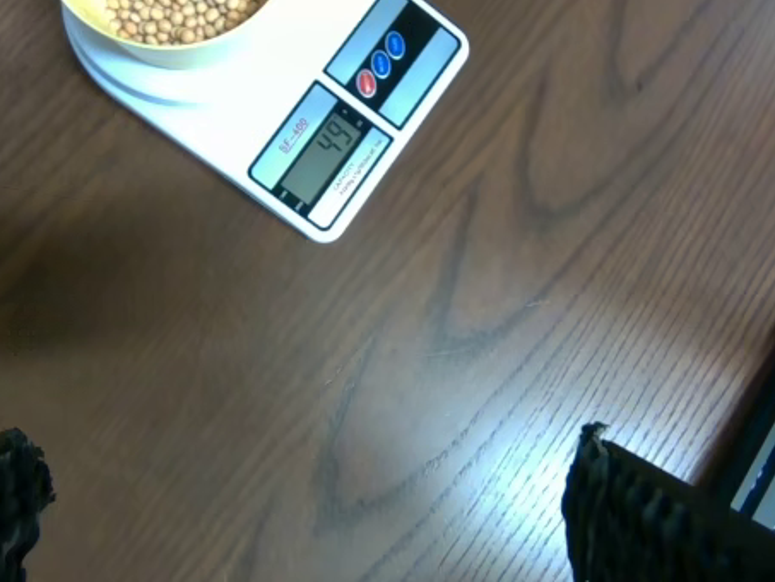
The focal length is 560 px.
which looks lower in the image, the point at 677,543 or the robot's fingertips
the point at 677,543
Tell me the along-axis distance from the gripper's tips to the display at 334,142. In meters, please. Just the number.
0.242
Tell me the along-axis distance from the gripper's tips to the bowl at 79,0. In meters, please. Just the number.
0.220
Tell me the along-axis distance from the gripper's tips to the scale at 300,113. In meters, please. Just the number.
0.247
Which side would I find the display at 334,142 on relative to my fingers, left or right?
right
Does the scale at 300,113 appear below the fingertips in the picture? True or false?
false
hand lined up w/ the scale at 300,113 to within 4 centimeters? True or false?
true
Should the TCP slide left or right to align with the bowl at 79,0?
left
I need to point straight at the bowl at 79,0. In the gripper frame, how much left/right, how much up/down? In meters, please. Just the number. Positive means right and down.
[-0.109, -0.073]
